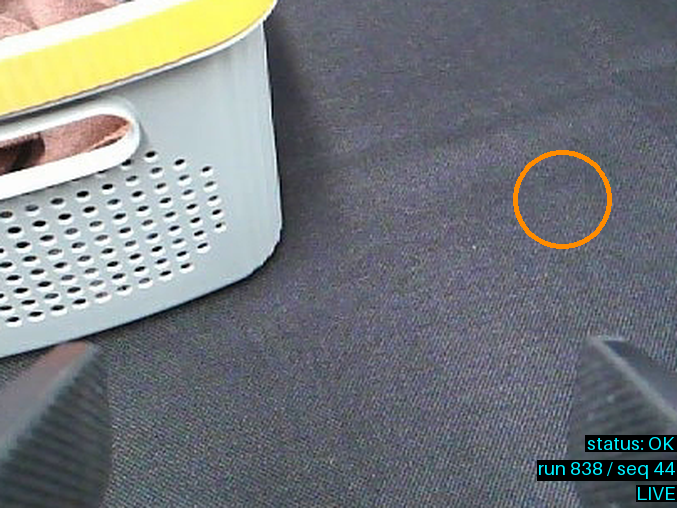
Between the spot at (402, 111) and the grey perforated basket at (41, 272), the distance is 0.241 metres.
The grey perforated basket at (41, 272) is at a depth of 0.362 metres.
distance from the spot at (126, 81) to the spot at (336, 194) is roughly 0.200 metres
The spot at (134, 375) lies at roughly 0.405 metres from the camera.
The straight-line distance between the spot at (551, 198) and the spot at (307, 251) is 0.139 metres.
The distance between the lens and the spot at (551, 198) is 0.460 metres.
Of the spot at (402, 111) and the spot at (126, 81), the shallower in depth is the spot at (126, 81).
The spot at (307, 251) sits 0.445 metres from the camera.
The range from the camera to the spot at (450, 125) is 0.497 metres.
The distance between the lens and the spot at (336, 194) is 0.468 metres.
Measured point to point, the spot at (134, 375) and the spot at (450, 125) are 0.233 metres apart.
